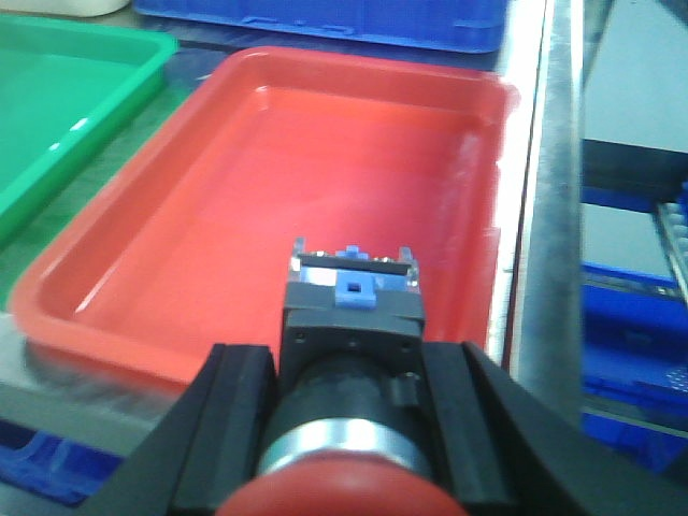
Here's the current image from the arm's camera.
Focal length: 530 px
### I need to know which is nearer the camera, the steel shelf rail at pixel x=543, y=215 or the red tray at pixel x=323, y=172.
The steel shelf rail is closest.

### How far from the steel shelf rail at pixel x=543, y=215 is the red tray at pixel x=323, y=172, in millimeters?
It's about 168 mm.

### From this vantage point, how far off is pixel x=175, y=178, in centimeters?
41.2 cm, roughly.

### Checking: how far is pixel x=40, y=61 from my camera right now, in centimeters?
About 55.6 cm from the camera.

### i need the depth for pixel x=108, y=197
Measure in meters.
0.360 m from the camera.

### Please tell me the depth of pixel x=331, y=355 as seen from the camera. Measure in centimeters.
I'd say 10.1 cm.

